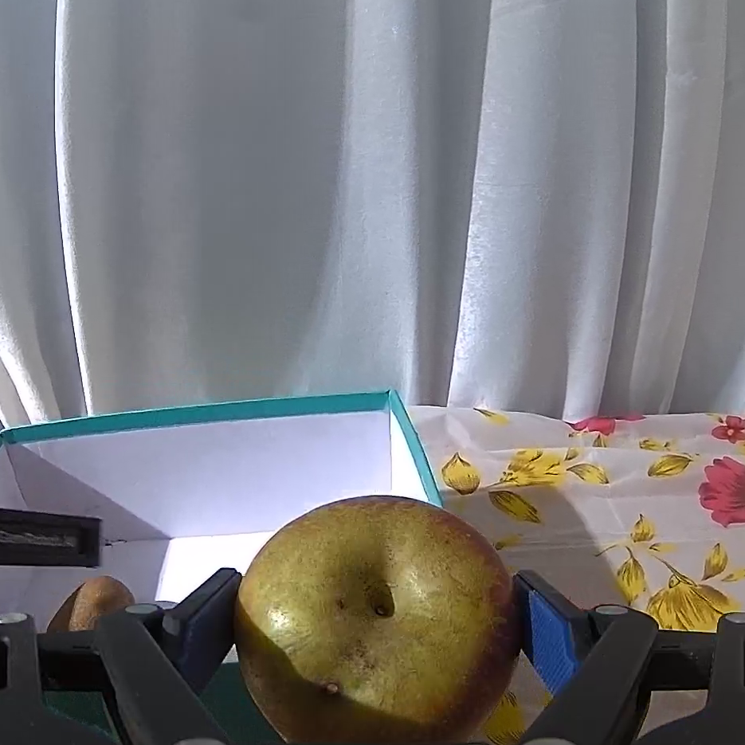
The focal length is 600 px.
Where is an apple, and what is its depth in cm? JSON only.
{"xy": [376, 619], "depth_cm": 11.1}
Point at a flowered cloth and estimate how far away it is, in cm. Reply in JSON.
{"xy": [723, 507], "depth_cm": 42.8}
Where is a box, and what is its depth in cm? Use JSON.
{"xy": [208, 412], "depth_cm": 37.7}
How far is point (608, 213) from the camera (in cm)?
44.8
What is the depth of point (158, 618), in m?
0.096
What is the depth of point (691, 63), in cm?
37.3
